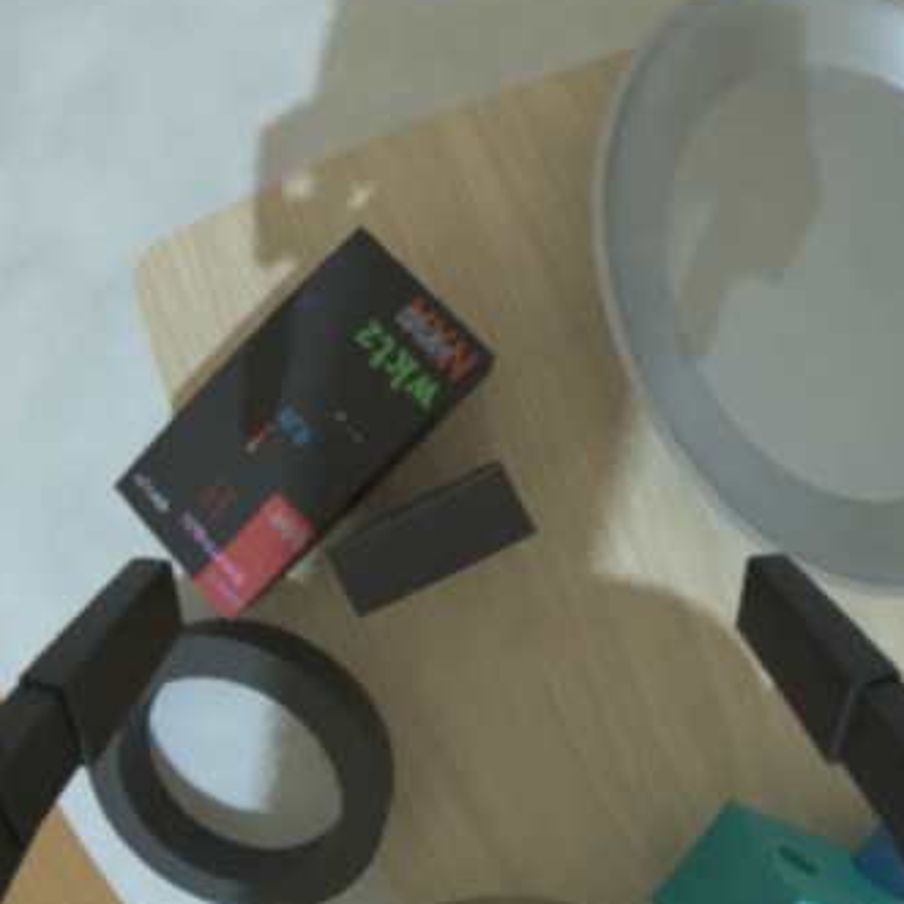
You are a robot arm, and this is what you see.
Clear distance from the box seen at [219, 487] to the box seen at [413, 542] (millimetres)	6 millimetres
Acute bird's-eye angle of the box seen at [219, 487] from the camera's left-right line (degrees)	45°
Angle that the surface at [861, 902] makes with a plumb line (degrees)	1°
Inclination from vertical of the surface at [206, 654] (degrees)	90°
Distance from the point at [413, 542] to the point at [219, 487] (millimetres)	59 millimetres
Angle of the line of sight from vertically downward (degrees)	2°
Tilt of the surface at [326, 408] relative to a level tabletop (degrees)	0°
